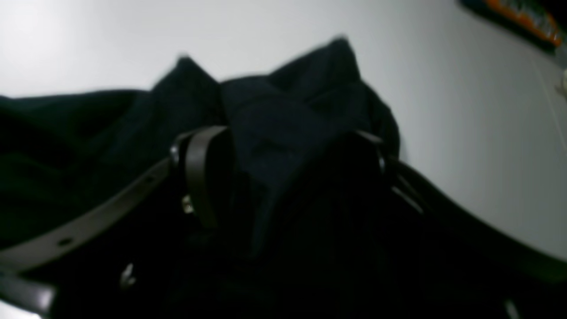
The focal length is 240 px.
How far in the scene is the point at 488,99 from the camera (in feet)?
0.943

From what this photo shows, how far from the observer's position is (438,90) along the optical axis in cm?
27.3

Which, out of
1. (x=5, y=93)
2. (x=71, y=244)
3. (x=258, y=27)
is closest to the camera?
(x=71, y=244)

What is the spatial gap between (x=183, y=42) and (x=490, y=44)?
38.7 cm

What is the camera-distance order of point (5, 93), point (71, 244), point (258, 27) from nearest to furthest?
point (71, 244)
point (5, 93)
point (258, 27)

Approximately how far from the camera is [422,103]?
26.2 centimetres

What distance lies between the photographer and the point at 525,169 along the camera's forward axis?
0.265 m

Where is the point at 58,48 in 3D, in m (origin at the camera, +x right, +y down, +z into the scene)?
(-0.184, -0.090, 0.195)

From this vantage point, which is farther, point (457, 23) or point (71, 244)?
point (457, 23)

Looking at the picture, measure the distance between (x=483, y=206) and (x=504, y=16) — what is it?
0.975ft

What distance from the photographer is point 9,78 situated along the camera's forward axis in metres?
0.179

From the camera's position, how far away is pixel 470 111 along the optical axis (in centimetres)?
27.4

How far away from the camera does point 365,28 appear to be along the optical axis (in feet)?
0.914

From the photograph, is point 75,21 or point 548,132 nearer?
point 75,21

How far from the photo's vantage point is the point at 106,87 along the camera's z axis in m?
0.193

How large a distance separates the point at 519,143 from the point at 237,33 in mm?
336

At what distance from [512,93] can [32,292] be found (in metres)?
0.432

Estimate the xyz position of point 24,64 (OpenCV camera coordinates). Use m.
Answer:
(-0.203, -0.075, 0.185)

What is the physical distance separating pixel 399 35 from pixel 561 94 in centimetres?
24.9

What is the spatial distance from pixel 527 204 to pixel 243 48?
332 mm

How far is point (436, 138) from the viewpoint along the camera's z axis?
251 mm

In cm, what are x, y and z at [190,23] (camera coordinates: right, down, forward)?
(-8.8, -12.8, 22.7)

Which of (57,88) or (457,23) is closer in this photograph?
(57,88)
